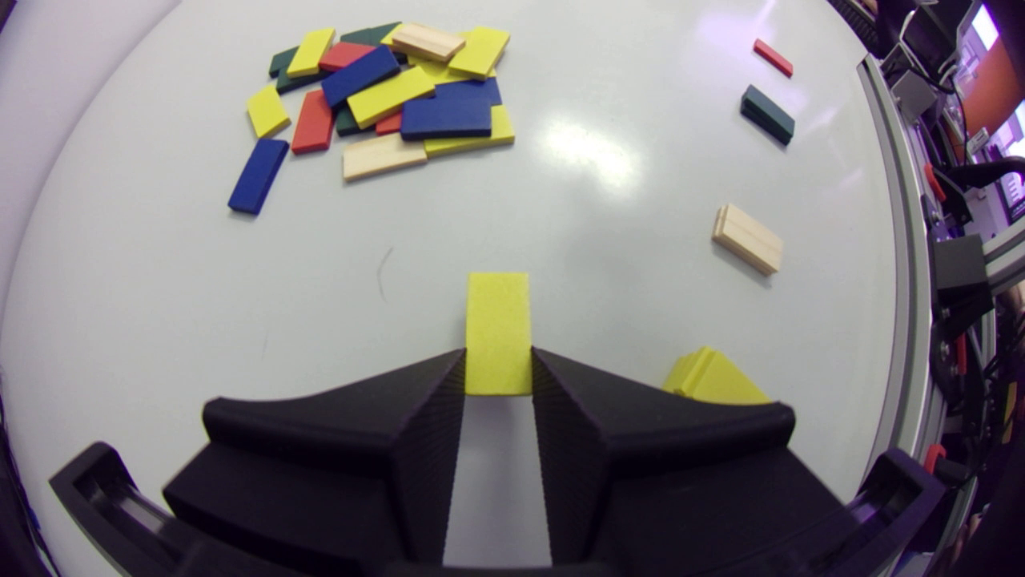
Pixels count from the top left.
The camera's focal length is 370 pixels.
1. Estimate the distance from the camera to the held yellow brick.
132 millimeters.
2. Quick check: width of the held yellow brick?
24 millimeters.
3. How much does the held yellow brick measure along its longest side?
46 millimeters.
